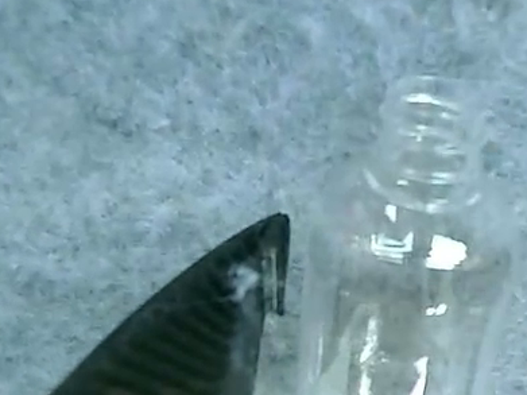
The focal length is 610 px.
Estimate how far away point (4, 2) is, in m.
0.12
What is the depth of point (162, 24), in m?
0.12
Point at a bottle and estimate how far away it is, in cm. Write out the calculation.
Location: (411, 260)
Edge pixels: (309, 254), (517, 274)
Span in the image = sqrt((517 - 309)^2 + (274 - 254)^2) = 209 px
Real span ≈ 4.9 cm
Distance = focal length * real span / span in the image = 610 * 4.9 / 209 = 14.3 cm
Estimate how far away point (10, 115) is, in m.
0.13
